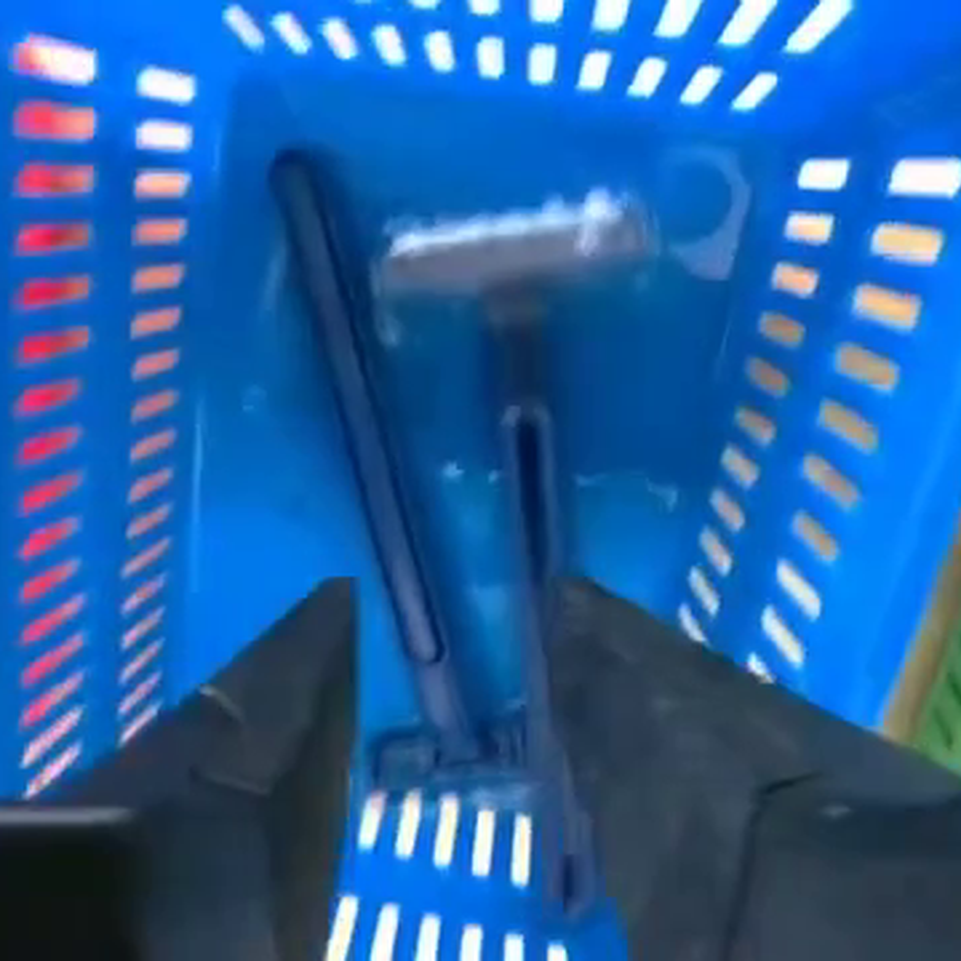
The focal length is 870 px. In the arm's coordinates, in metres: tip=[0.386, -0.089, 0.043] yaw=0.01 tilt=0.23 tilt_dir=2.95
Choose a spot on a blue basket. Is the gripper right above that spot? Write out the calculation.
Blue basket: at (847, 142)
Going straight down, the gripper lands at: (508, 522)
Gap right in the picture ≈ 0.041 m
Gap up in the picture ≈ 0.058 m
Picture right, in the arm's axes = (cos(yaw), sin(yaw)) = (cos(0.01), sin(0.01)) = (1.000, 0.010)
Picture up, in the arm's axes = (-sin(yaw), cos(yaw)) = (-0.010, 1.000)
Move = gap right × picture right + gap up × picture up = 0.041 × (1.000, 0.010) + 0.058 × (-0.010, 1.000) = (0.040, 0.058) m
Goal = tip + move = (0.386, -0.089) + (0.040, 0.058) = (0.426, -0.031) m
Distance to move = √(0.040² + 0.058²) = 0.070 m
Lined up (within 0.02 m)? 0.070 ≥ 0.02, so no
